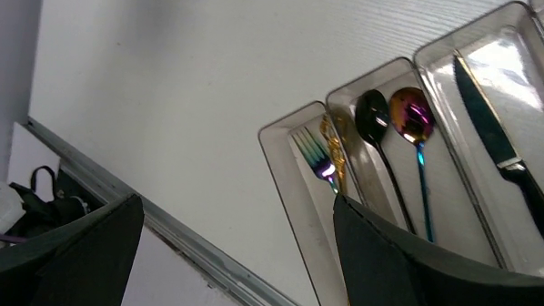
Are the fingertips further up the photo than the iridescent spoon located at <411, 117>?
No

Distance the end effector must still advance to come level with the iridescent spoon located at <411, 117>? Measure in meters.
About 0.149 m

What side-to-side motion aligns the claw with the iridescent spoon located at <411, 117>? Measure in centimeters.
Right: 14.6 cm

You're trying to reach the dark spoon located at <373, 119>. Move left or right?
Right

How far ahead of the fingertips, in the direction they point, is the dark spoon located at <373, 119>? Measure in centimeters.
About 17.1 cm

